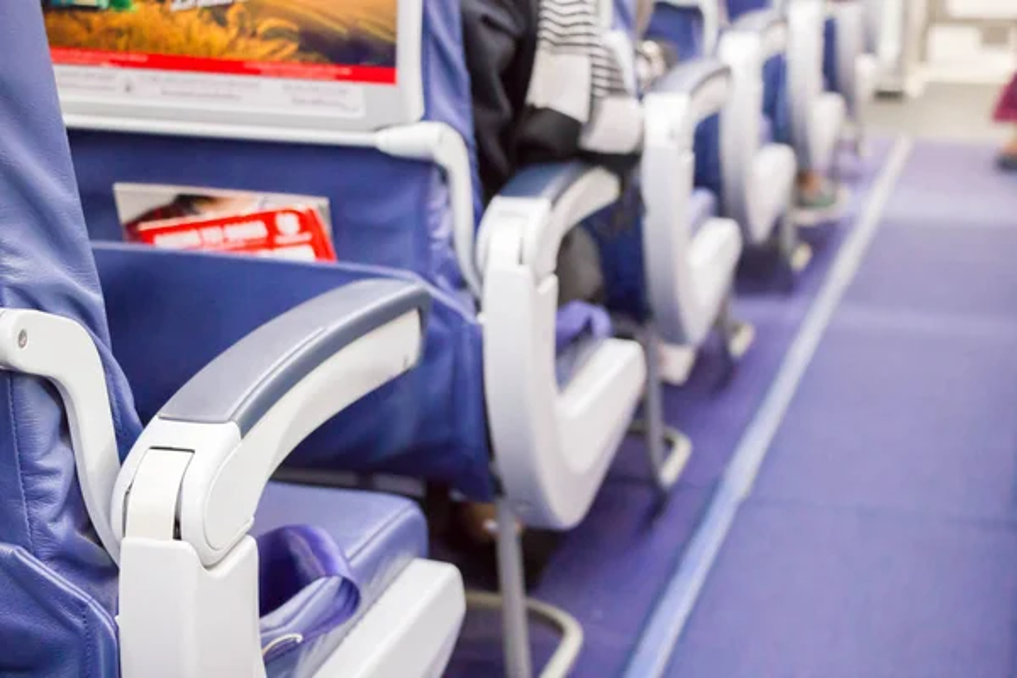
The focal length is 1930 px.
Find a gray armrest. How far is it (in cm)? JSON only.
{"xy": [288, 351], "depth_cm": 167.6}
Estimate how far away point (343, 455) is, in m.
2.130
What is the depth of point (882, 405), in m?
3.320
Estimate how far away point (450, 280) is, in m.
2.095
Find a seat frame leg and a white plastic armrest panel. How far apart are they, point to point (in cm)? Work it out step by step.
Seat frame leg: pixel (653, 421), depth ≈ 292.4 cm
White plastic armrest panel: pixel (524, 353), depth ≈ 209.5 cm
Gap across the image ≈ 23.0 cm
Depth gap = 292.4 - 209.5 = 82.9 cm
Total distance = √(gap across the image² + depth gap²) = √(23.0² + 82.9²) = 86.0 cm
